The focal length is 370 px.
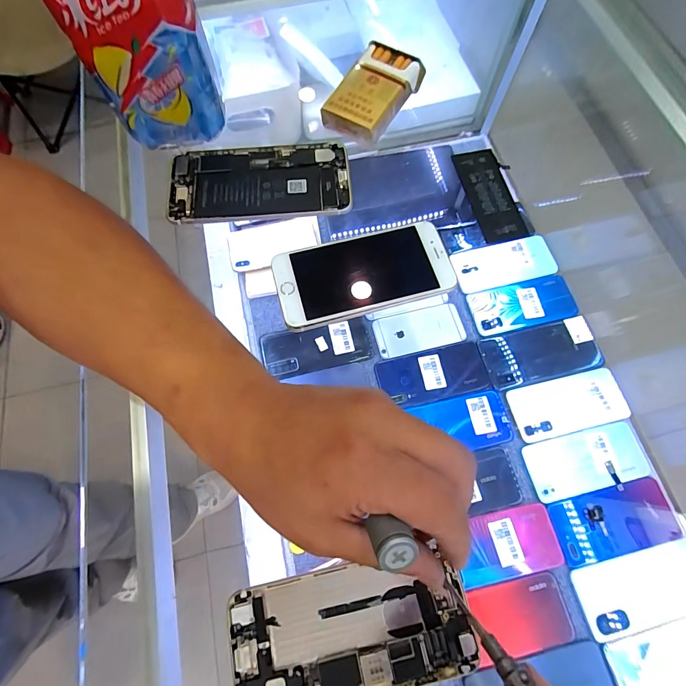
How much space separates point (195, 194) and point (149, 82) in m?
0.082

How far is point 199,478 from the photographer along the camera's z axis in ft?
3.452

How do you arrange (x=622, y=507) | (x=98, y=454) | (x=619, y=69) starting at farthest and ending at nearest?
(x=98, y=454) → (x=619, y=69) → (x=622, y=507)

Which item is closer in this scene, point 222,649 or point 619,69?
point 619,69

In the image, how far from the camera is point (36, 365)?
4.013 ft

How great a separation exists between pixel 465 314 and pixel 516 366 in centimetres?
10.6

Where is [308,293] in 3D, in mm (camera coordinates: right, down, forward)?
(-26, -37, 278)

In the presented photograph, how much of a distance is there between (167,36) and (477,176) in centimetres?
25.6

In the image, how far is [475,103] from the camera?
0.684m

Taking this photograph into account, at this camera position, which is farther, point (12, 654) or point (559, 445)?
point (12, 654)

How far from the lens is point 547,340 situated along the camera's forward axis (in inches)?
22.12

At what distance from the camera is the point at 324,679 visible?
0.681 feet

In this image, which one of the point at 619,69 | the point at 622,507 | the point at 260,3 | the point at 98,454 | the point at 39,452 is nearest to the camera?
the point at 260,3

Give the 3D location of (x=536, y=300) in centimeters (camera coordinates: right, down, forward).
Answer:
(30.3, -6.7, 58.3)

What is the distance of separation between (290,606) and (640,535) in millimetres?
483

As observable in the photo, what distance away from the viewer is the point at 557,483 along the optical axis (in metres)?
0.490

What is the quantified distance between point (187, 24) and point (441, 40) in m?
0.649

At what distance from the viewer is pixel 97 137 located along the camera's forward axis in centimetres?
154.4

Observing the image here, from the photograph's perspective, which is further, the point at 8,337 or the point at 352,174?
the point at 8,337

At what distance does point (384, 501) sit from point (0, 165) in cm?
30.3

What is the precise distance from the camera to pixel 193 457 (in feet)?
3.434

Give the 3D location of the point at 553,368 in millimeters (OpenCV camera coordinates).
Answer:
(308, 38, 546)

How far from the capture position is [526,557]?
0.461 m
